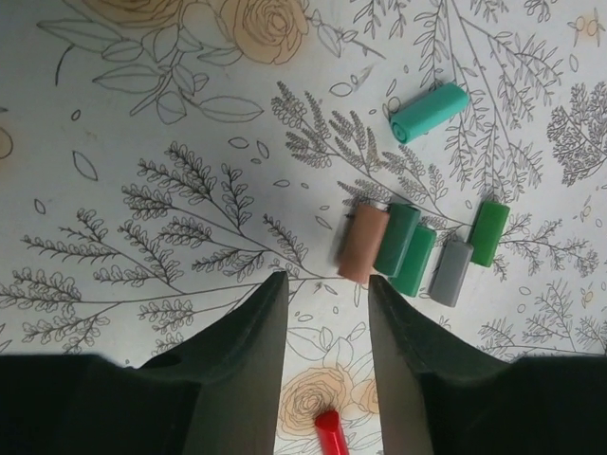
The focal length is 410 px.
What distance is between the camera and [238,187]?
0.15 m

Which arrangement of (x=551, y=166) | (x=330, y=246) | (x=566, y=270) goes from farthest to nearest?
(x=566, y=270), (x=551, y=166), (x=330, y=246)

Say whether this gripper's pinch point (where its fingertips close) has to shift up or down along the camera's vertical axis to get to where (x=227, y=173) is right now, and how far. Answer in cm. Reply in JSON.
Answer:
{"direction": "up", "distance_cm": 3.9}

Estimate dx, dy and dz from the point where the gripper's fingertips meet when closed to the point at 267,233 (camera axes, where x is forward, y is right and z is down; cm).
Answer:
(0.7, -2.3, -1.8)

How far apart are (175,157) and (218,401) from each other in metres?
0.09

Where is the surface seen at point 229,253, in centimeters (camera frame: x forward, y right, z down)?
(15.3, -2.7, 1.0)

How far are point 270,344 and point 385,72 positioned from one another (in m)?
0.11

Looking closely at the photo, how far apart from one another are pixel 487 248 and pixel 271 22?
0.440ft

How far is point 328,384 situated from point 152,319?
8.7 cm

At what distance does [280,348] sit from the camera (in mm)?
123

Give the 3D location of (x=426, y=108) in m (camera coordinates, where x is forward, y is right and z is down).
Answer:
(0.153, 0.047, -0.046)

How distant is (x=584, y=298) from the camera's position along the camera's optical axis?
9.65 inches

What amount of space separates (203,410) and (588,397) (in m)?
0.04

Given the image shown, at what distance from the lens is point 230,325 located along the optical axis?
3.80 inches

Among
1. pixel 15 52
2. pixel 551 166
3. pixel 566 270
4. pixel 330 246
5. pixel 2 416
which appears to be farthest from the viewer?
pixel 566 270

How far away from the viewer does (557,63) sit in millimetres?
179

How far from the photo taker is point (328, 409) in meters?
0.20

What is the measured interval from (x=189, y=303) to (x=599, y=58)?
0.22 meters

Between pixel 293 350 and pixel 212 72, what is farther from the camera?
pixel 293 350

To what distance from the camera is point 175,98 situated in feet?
0.43

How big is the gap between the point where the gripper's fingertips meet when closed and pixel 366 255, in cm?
2.3

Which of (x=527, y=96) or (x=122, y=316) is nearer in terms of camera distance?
(x=122, y=316)

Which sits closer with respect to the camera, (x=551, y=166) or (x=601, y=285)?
(x=551, y=166)

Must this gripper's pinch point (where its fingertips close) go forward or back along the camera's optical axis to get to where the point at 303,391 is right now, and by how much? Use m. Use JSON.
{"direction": "forward", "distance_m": 0.037}

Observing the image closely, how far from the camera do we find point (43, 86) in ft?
0.39

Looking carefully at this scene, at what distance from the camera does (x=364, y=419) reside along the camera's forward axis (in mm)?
206

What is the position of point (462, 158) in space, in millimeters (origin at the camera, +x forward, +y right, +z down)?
(177, 71, -31)
